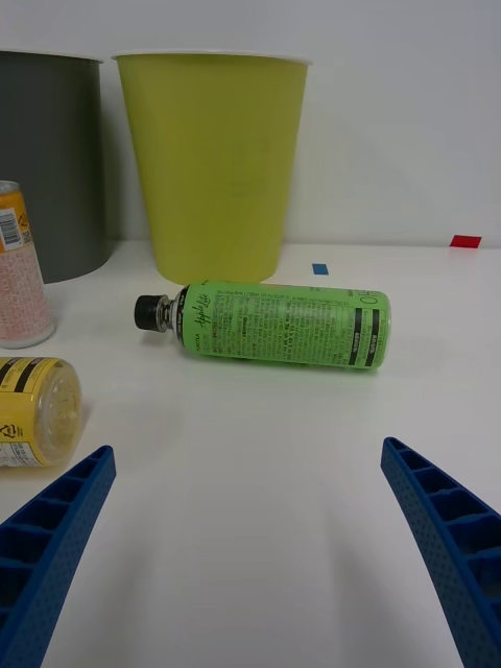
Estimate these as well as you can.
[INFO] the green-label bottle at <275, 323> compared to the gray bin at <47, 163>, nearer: the green-label bottle
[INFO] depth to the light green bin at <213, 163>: 39.7 cm
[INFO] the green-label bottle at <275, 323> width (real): 6.2 cm
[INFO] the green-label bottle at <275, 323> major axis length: 20.6 cm
